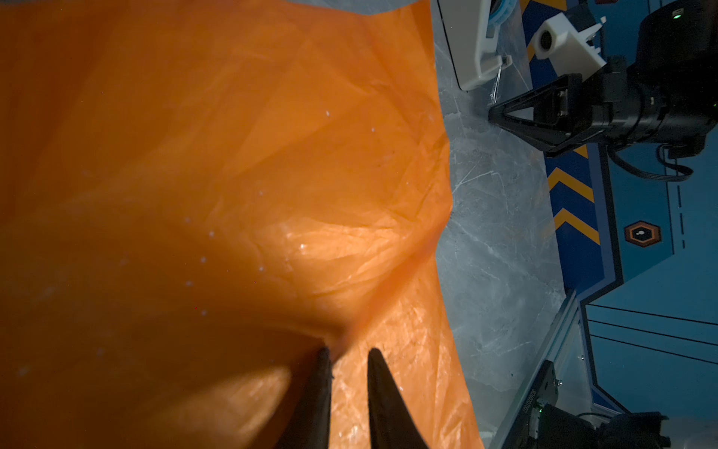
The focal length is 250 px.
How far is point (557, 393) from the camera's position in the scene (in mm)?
444

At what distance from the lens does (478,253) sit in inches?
12.38

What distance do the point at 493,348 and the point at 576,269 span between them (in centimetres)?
38.6

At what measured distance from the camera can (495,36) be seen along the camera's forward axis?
0.289 metres

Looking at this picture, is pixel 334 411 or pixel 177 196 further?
pixel 334 411

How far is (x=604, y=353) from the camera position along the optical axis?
56.3cm

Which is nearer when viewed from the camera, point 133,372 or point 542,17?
point 133,372

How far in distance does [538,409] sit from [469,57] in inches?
17.94

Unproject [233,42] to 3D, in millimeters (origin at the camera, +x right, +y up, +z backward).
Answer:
(-33, 47, -71)

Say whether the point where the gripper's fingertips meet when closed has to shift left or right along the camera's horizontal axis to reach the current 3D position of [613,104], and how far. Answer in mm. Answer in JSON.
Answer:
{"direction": "right", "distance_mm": 248}

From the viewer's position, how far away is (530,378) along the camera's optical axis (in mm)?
390

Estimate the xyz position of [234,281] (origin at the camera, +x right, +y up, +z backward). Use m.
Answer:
(-0.038, -0.019, -0.083)

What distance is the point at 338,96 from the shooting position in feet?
0.312

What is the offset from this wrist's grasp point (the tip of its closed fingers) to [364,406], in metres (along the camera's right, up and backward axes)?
(0.006, -0.018, -0.005)

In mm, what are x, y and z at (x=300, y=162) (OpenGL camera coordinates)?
(-16, 18, -83)

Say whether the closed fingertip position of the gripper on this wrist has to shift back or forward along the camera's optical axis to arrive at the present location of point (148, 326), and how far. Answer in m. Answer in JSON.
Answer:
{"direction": "back", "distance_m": 0.021}

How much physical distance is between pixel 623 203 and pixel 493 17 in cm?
44.3

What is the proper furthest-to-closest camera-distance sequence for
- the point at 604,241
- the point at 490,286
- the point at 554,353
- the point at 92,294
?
the point at 604,241 > the point at 554,353 > the point at 490,286 > the point at 92,294

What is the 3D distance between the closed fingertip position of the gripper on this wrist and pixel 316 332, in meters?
0.017

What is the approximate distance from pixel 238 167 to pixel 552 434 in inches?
19.41

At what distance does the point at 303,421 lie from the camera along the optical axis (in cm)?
6.2

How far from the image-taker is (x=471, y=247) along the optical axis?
30.6 centimetres

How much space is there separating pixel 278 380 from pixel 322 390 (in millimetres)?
23

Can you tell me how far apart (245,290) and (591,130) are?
337 mm

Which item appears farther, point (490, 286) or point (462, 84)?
point (490, 286)

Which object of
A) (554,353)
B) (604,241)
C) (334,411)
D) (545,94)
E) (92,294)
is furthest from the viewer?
(604,241)

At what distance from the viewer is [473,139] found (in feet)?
1.050
